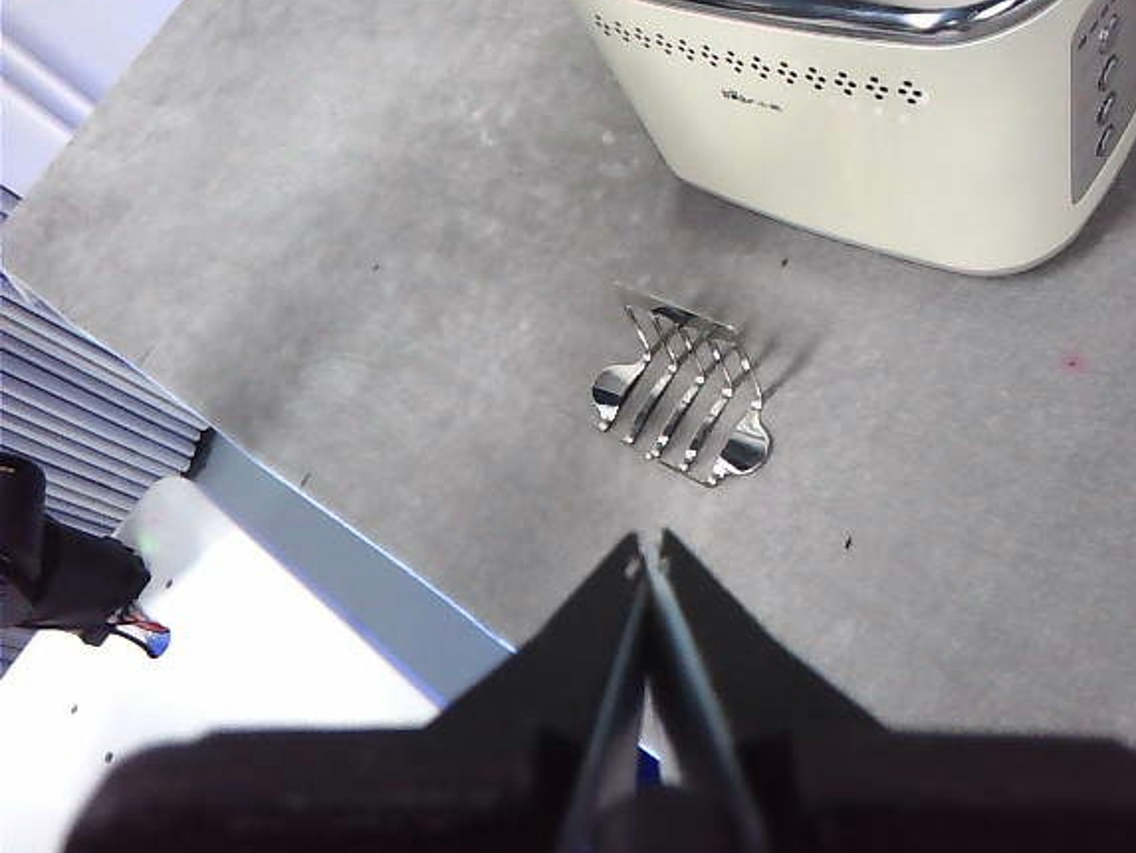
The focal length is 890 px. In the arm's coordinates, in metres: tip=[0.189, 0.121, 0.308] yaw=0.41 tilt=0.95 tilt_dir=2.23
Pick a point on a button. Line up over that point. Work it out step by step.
Button: at (1107, 36)
Spot straight below the gripper: (891, 814)
Gap right in the picture ≈ 0.128 m
Gap up in the picture ≈ 0.249 m
Picture right, in the arm's axes = (cos(yaw), sin(yaw)) = (cos(0.41), sin(0.41)) = (0.917, 0.399)
Picture up, in the arm's axes = (-sin(yaw), cos(yaw)) = (-0.399, 0.917)
Move = gap right · picture right + gap up · picture up = 0.128 · (0.917, 0.399) + 0.249 · (-0.399, 0.917) = (0.018, 0.279) m
Goal = tip + move = (0.189, 0.121) + (0.018, 0.279) = (0.207, 0.400) m
Length of the move = √(0.018² + 0.279²) = 0.280 m
Lined up to begin with (within 0.02 m)? 0.280 ≥ 0.02, so no
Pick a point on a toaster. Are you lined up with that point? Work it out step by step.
Toaster: at (932, 98)
Spot straight below the gripper: (891, 814)
Gap right in the picture ≈ 0.061 m
Gap up in the picture ≈ 0.225 m
Picture right, in the arm's axes = (cos(yaw), sin(yaw)) = (cos(0.41), sin(0.41)) = (0.917, 0.399)
Picture up, in the arm's axes = (-sin(yaw), cos(yaw)) = (-0.399, 0.917)
Move = gap right · picture right + gap up · picture up = 0.061 · (0.917, 0.399) + 0.225 · (-0.399, 0.917) = (-0.034, 0.231) m
Goal = tip + move = (0.189, 0.121) + (-0.034, 0.231) = (0.155, 0.352) m
Length of the move = √((-0.034)² + 0.231²) = 0.233 m
Lined up (within 0.02 m)? 0.233 ≥ 0.02, so no
